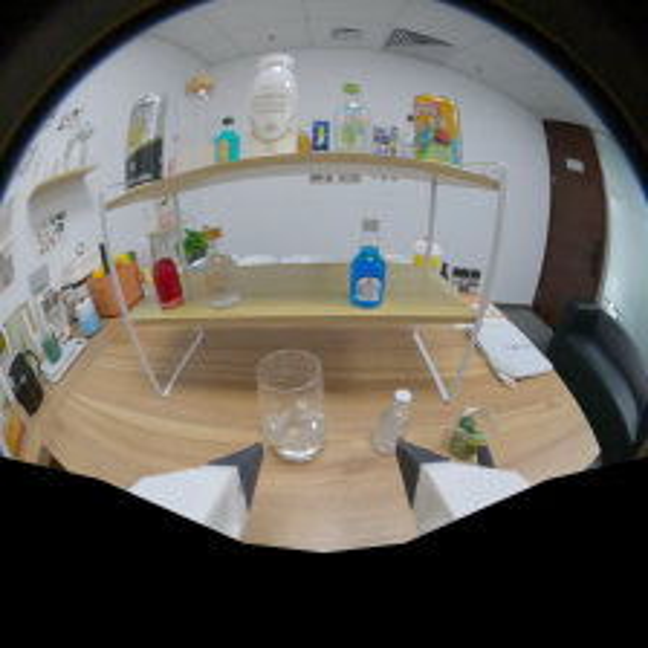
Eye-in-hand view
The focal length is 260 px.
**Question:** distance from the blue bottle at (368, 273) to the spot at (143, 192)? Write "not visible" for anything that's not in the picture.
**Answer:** 10.8 in

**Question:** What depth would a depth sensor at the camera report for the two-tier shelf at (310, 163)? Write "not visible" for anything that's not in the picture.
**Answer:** 7.7 in

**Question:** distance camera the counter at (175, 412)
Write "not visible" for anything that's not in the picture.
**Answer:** 13.3 in

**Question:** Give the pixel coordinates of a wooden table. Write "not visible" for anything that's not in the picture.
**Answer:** (146, 412)

